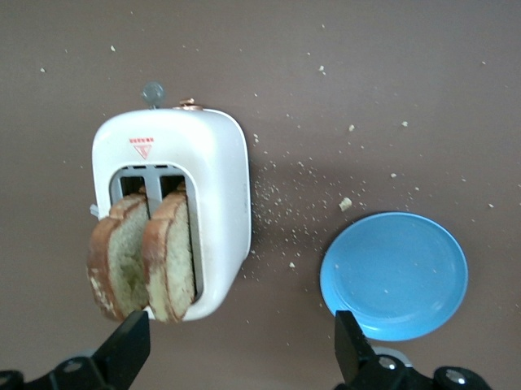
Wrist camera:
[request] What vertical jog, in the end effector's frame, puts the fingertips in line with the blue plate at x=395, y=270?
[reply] 2.6in down
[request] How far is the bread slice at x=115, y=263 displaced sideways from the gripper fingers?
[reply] 4.6in to the left
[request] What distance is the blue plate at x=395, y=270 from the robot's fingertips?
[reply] 14.0in
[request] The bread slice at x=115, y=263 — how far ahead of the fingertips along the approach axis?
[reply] 4.0in
